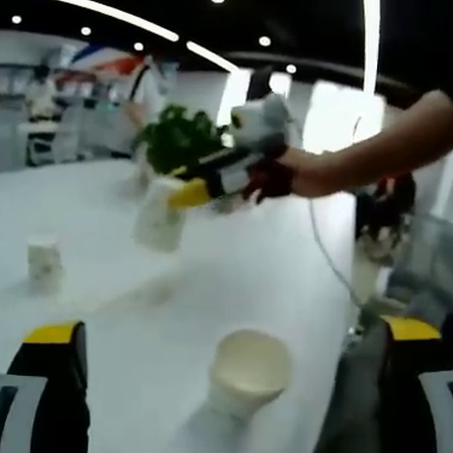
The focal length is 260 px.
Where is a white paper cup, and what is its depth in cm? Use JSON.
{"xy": [251, 369], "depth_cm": 18.4}
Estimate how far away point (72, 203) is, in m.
0.64
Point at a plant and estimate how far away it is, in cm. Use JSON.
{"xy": [178, 140], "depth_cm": 69.6}
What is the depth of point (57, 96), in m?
3.35
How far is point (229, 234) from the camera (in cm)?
67.3
